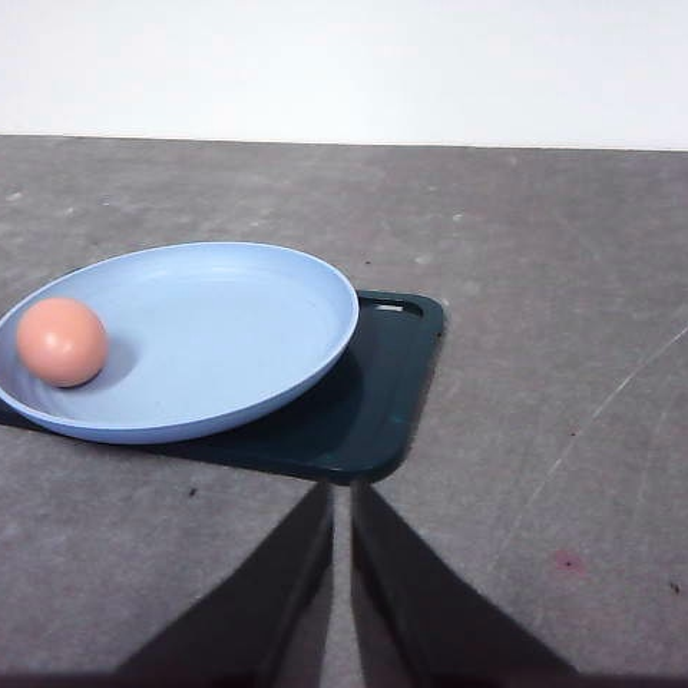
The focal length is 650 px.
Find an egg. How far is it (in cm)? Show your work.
Position in the image: (60, 337)
Edge pixels: (61, 298), (61, 386)
Apparent span = 386 - 298 = 88 px
Real span ≈ 4.7 cm
Distance = focal length · real span / apparent span = 650 · 4.7 / 88 = 34.7 cm
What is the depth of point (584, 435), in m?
0.307
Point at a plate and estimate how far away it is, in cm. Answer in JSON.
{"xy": [222, 330], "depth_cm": 38.4}
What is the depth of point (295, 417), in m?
0.319
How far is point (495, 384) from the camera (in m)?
0.342
